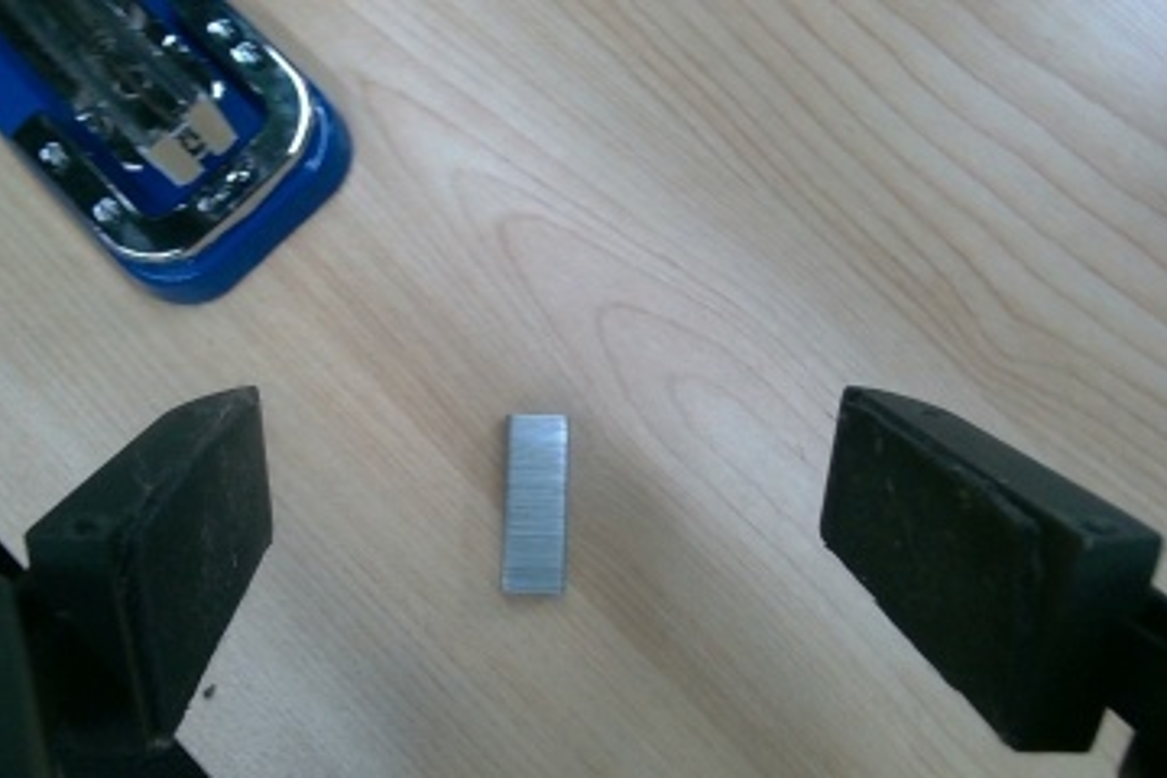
- From the image, estimate how long the metal strip at (536,432) really is.
[a] 3 cm
[b] 1 cm
[c] 2 cm
[d] 6 cm
- [a] 3 cm
- What's the depth of the metal strip at (536,432) in this frame?
[a] 5 cm
[b] 8 cm
[c] 3 cm
[d] 14 cm
- [d] 14 cm
- To grasp the metal strip at (536,432), what opening width is needed (centimeters)? No need to be exact.
- 1 cm
